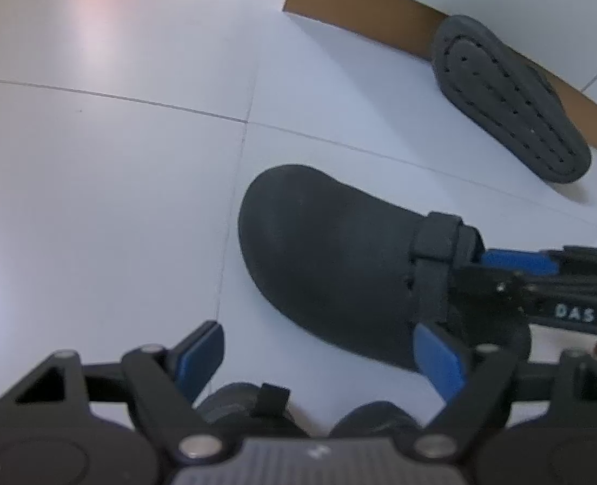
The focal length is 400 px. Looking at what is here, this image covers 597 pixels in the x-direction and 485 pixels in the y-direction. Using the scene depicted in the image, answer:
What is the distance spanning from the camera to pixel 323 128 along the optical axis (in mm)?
406

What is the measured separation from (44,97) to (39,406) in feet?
1.22

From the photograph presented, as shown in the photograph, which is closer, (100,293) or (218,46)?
(100,293)

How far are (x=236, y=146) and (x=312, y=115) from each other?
9.7 centimetres

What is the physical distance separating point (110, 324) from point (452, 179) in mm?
385

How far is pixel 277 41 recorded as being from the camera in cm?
44.8

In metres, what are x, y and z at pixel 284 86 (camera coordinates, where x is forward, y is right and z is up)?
(0.417, -0.017, 0.171)

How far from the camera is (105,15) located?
0.39m

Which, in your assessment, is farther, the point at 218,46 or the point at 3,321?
the point at 218,46

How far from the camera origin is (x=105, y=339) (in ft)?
0.86

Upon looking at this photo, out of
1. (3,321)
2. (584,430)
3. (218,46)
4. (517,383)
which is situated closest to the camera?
(584,430)

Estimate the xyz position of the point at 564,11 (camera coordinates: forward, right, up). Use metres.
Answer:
(0.390, 0.364, 0.319)

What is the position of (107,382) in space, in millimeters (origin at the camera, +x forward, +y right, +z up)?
(88, -48, -35)

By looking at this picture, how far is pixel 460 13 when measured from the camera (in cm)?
43.7

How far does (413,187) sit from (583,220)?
33.8 cm

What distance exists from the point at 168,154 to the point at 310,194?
145 millimetres

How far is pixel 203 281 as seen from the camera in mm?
302

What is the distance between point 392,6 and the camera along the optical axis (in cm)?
45.1

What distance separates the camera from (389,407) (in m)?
0.28

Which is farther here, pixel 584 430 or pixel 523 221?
pixel 523 221

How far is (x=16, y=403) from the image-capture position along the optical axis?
67 mm

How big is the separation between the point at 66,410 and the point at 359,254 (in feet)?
0.75

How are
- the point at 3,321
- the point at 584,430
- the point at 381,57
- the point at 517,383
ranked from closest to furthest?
the point at 584,430 < the point at 517,383 < the point at 3,321 < the point at 381,57
